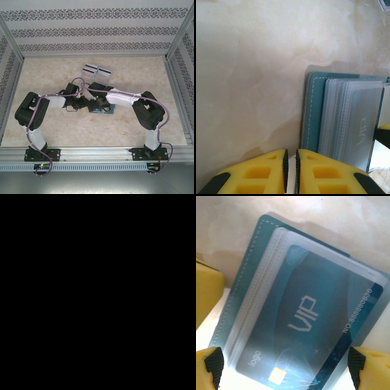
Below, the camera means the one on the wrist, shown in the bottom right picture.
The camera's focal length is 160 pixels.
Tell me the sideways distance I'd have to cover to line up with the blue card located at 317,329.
right by 1.8 cm
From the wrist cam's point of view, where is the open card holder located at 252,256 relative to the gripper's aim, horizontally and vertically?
left by 2.0 cm, up by 5.1 cm
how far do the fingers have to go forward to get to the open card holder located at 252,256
2.7 cm
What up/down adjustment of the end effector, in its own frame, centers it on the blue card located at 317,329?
up by 1.5 cm
